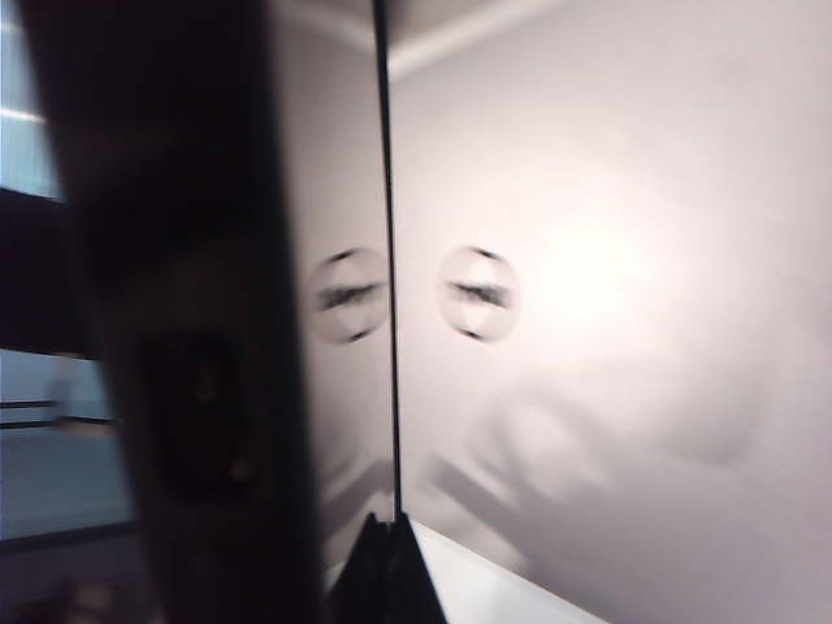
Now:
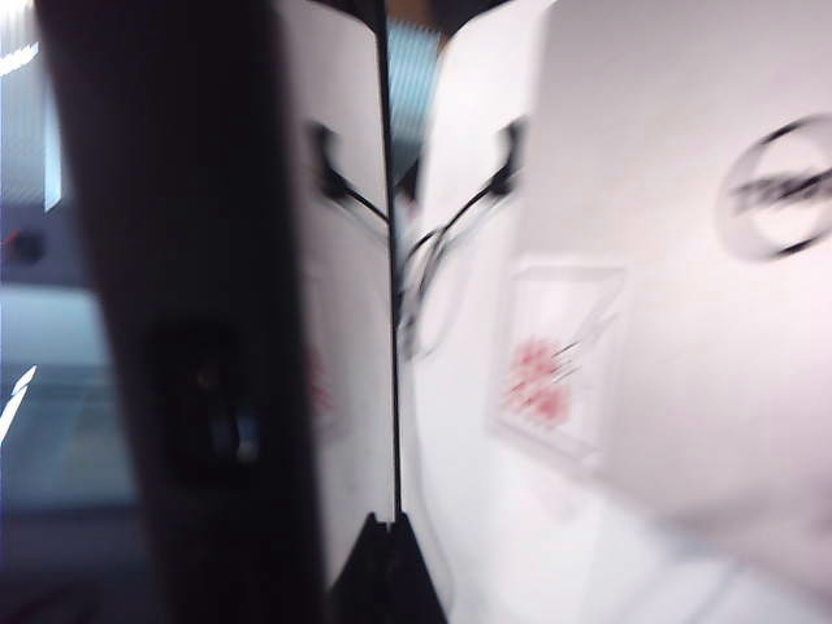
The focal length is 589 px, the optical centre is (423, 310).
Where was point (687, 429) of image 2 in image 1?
[437, 458]
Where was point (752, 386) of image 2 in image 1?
[474, 427]
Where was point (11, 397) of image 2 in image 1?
out of view
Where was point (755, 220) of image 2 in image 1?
[473, 310]
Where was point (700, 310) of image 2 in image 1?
[443, 370]
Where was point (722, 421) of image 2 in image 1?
[458, 452]
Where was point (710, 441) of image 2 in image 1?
[451, 466]
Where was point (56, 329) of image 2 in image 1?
out of view
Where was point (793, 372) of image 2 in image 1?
[496, 418]
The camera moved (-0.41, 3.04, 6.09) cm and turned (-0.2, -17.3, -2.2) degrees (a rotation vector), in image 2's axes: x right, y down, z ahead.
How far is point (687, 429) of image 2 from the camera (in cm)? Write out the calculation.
Same point in image 1: (437, 458)
Lens distortion: small
With the camera's turn undone = (437, 458) rotated by (0.2, 17.3, 2.2) degrees = (616, 468)
Disparity in x = 616 − 687 = -71 px
Pixels from centre = 616 − 423 = 193 px
Depth = (focal length × move right − pixels from centre × move ahead) ÷ disparity = (589 × (-0.41) − 193 × 6.09) ÷ (-71) = (-241.49 − 1175.37) ÷ (-71) = -1416.86 ÷ (-71) = 20.0 cm
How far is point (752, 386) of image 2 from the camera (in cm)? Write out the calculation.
Same point in image 1: (474, 427)
Lens distortion: small
With the camera's turn undone = (474, 427) rotated by (0.2, 17.3, 2.2) degrees = (659, 439)
Disparity in x = 659 − 752 = -93 px
Pixels from centre = 659 − 423 = 236 px
Depth = (focal length × move right − pixels from centre × move ahead) ÷ disparity = (589 × (-0.41) − 236 × 6.09) ÷ (-93) = (-241.49 − 1437.24) ÷ (-93) = -1678.73 ÷ (-93) = 18.1 cm
